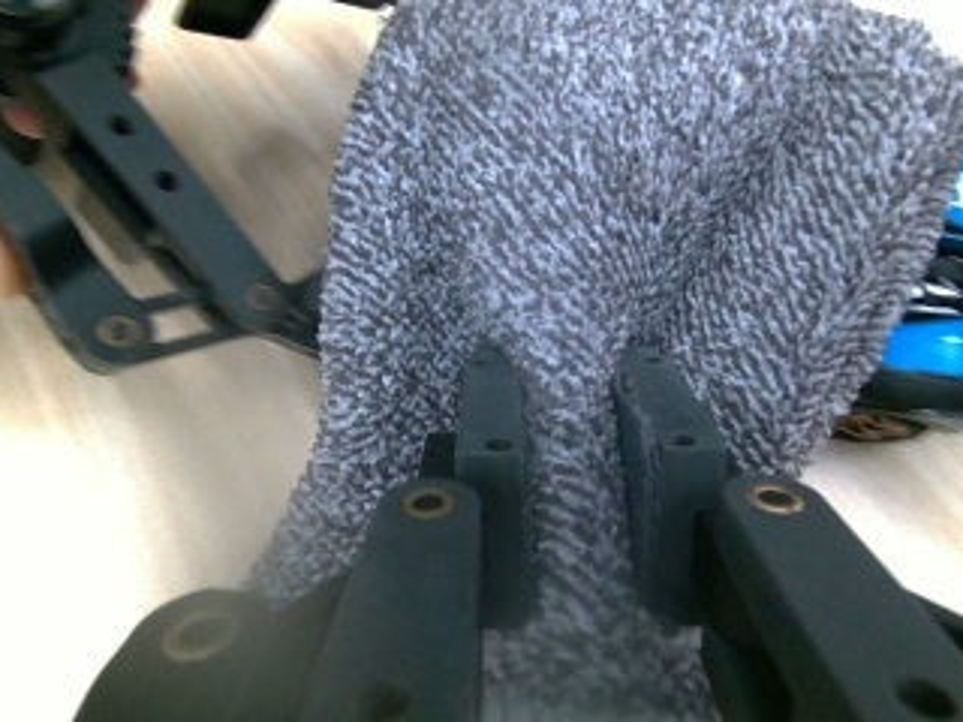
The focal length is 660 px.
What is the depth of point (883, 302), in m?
0.092
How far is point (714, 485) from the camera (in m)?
0.074
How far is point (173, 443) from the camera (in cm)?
15.1
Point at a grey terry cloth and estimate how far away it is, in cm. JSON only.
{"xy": [651, 172], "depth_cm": 10.3}
